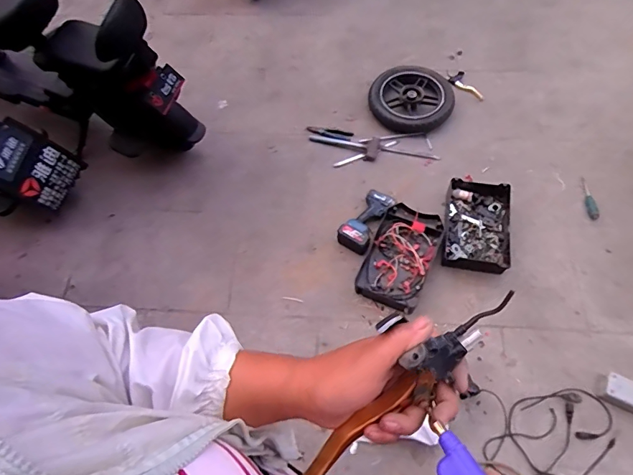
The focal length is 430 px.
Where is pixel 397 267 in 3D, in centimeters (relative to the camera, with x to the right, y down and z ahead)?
(27.7, 10.1, 146.0)

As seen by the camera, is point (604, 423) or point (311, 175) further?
point (311, 175)

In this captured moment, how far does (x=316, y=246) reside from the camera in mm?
1475

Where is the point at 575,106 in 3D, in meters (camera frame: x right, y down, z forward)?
(1.052, -0.531, 1.740)

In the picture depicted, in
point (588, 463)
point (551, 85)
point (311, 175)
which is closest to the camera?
point (588, 463)

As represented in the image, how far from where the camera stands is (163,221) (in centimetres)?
154.6

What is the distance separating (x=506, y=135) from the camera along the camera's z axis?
1687 millimetres

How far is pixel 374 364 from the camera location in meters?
0.306

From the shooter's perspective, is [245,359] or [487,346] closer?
[245,359]

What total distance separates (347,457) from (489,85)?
5.087 feet

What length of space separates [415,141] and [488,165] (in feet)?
0.952

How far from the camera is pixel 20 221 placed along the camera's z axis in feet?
4.968

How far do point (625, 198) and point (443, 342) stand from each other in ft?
5.226

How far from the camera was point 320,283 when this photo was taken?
1.441 meters

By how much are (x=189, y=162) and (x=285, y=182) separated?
0.385 m

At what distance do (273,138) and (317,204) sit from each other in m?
0.367

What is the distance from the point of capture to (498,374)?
1.273 meters

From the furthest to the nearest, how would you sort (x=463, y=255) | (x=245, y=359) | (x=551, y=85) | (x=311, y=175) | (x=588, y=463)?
(x=551, y=85) → (x=311, y=175) → (x=463, y=255) → (x=588, y=463) → (x=245, y=359)

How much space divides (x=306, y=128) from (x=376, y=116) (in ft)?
0.943

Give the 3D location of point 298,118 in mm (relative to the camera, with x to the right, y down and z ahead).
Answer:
(-75, -491, 1761)

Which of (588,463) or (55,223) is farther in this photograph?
(55,223)

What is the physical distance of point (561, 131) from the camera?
5.512 ft

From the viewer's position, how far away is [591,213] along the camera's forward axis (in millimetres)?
1506
